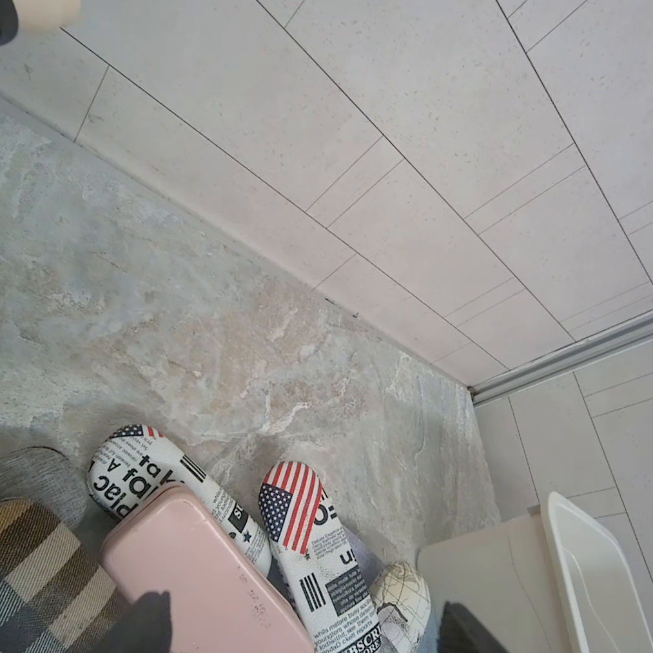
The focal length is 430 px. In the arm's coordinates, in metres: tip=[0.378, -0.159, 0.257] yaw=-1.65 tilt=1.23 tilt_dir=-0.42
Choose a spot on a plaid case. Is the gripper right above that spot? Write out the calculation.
Plaid case: at (19, 592)
Where the gripper would land: (37, 652)
Offset right in the image ≈ -0.017 m
Offset up in the image ≈ 0.022 m
Image right, in the arm's axes = (cos(yaw), sin(yaw)) = (cos(-1.65), sin(-1.65)) = (-0.079, -0.997)
Image up, in the arm's axes = (-sin(yaw), cos(yaw)) = (0.997, -0.079)
Move = offset right × image right + offset up × image up = -0.017 × (-0.079, -0.997) + 0.022 × (0.997, -0.079) = (0.023, 0.015) m
Target = tip + move = (0.378, -0.159) + (0.023, 0.015) = (0.401, -0.144) m
Distance to move = √(0.023² + 0.015²) = 0.027 m
Lined up (within 0.02 m)? 0.027 ≥ 0.02, so no
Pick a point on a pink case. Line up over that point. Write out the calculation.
Pink case: at (242, 643)
Where the gripper would land: (37, 652)
Offset right in the image ≈ 0.129 m
Offset up in the image ≈ 0.010 m
Image right, in the arm's axes = (cos(yaw), sin(yaw)) = (cos(-1.65), sin(-1.65)) = (-0.079, -0.997)
Image up, in the arm's axes = (-sin(yaw), cos(yaw)) = (0.997, -0.079)
Move = offset right × image right + offset up × image up = 0.129 × (-0.079, -0.997) + 0.010 × (0.997, -0.079) = (0.000, -0.129) m
Target = tip + move = (0.378, -0.159) + (0.000, -0.129) = (0.378, -0.288) m
Distance to move = √(0.000² + (-0.129)²) = 0.129 m
Lined up before the move (within 0.02 m)? 0.129 ≥ 0.02, so no
